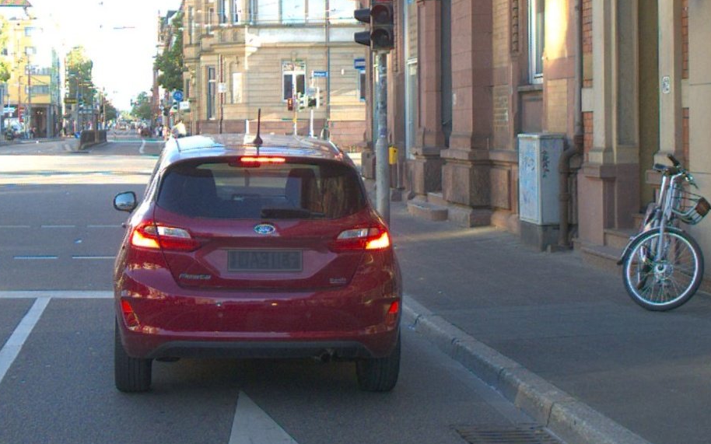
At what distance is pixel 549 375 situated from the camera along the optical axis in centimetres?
760

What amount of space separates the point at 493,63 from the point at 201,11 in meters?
55.8

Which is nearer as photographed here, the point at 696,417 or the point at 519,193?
the point at 696,417

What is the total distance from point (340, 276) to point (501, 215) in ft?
34.3

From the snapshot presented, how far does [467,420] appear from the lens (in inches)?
274

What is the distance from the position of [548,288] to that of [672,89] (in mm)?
2136

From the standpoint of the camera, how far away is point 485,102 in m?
17.5

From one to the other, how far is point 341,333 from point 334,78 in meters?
58.7

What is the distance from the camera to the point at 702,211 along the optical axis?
10.4m

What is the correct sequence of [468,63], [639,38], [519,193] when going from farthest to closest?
[468,63] > [519,193] > [639,38]

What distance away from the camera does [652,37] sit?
519 inches

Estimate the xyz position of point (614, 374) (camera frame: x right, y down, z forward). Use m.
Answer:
(1.52, 0.85, 7.58)

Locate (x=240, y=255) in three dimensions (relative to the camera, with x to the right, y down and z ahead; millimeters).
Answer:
(-634, 175, 6935)

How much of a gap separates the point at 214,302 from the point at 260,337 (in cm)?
31

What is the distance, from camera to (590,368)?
25.5 ft

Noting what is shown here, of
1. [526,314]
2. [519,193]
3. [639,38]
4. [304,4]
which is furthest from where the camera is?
[304,4]

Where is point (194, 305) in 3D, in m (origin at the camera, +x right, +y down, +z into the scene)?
(-0.88, 0.43, 6.82)

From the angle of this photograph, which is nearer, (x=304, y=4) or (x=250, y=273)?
(x=250, y=273)

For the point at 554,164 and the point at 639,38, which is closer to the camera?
the point at 639,38

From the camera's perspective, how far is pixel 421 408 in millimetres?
7143

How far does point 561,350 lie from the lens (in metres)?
8.44

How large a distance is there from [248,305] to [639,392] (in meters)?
2.21

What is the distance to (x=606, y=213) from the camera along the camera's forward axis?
1327cm
